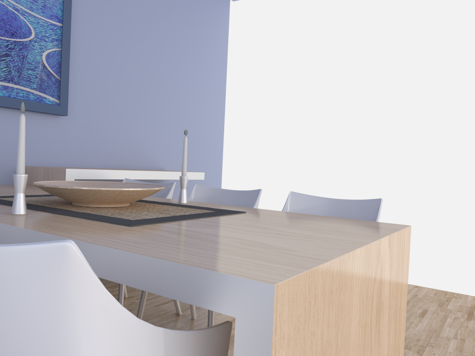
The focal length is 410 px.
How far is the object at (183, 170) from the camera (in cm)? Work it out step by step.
Edge pixels: (184, 130), (182, 203)
Actual span ≈ 33.9 cm
Apparent span = √((184 - 182)² + (203 - 130)²) = 73 px
Depth = focal length · actual span / apparent span = 410 · 33.9 / 73 = 190.4 cm
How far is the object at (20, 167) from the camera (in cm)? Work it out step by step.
Edge pixels: (21, 103), (18, 214)
Actual span ≈ 34.5 cm
Apparent span = √((21 - 18)² + (214 - 103)²) = 111 px
Depth = focal length · actual span / apparent span = 410 · 34.5 / 111 = 127.4 cm
